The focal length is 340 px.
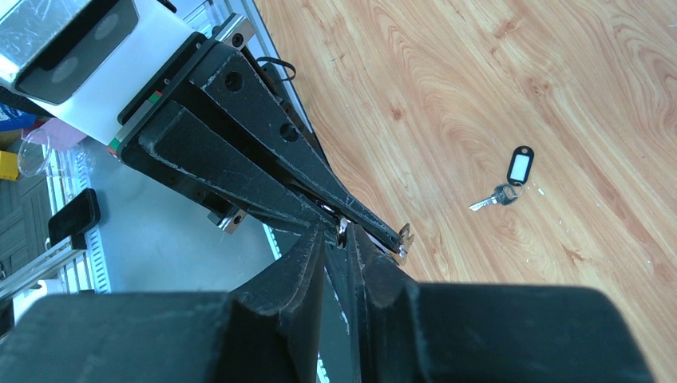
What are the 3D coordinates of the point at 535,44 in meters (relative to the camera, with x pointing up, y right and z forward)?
(0.176, 0.243, 0.411)

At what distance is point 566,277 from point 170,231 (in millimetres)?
571

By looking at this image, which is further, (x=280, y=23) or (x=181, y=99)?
(x=280, y=23)

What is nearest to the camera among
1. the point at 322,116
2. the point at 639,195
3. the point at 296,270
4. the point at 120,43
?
the point at 296,270

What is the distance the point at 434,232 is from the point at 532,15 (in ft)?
0.962

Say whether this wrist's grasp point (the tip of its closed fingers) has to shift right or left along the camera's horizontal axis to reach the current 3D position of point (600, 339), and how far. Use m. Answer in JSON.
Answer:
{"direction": "right", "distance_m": 0.030}

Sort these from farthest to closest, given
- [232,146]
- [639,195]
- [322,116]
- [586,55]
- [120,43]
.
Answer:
[322,116], [586,55], [639,195], [232,146], [120,43]

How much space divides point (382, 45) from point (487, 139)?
201 mm

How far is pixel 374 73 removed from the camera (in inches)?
19.21

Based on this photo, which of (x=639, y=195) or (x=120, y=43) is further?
(x=639, y=195)

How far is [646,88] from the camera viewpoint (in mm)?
362

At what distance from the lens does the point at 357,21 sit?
512 millimetres

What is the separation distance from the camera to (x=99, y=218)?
25.56 inches

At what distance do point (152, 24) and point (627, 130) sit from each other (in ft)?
1.468

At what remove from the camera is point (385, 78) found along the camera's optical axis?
18.90 inches

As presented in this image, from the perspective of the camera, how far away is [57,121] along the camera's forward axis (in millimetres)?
631

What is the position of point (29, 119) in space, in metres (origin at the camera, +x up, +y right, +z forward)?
(0.127, -0.550, 0.612)

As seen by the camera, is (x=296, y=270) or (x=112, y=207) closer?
(x=296, y=270)

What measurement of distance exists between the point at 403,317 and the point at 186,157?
0.381ft

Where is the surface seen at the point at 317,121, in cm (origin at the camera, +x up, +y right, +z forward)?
(10.1, -2.6, 51.1)

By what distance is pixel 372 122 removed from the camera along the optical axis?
1.563 ft

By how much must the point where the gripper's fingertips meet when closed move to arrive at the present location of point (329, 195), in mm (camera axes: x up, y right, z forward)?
(15, 3, 12)

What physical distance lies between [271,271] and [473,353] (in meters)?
0.069

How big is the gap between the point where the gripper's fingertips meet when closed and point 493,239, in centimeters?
31.2

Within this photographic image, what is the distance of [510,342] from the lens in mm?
31

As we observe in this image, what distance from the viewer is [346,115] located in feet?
1.622

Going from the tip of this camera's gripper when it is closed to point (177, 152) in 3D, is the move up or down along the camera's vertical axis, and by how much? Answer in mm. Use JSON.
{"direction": "up", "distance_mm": 32}
